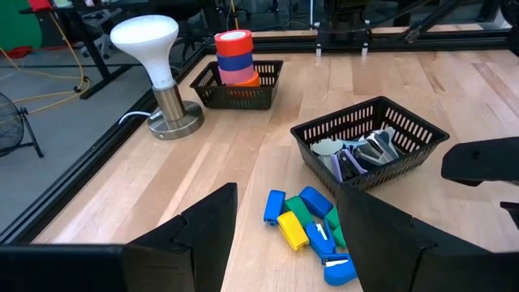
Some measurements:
> Aligning with the tape at (233, 40). Lateral correction? Vertical correction in millimetres?
57 millimeters left; 75 millimeters up.
> From the tips of the fingers, how far is it to the black basket at (377, 113) in millimetres?
333 millimeters.
> Alignment to the lamp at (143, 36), two components please: lateral and vertical. Give it in millimetres.
172 millimeters left; 78 millimeters up.
> Determine the axial distance between the fingertips and the lamp. Give it in millimetres.
288 millimeters.
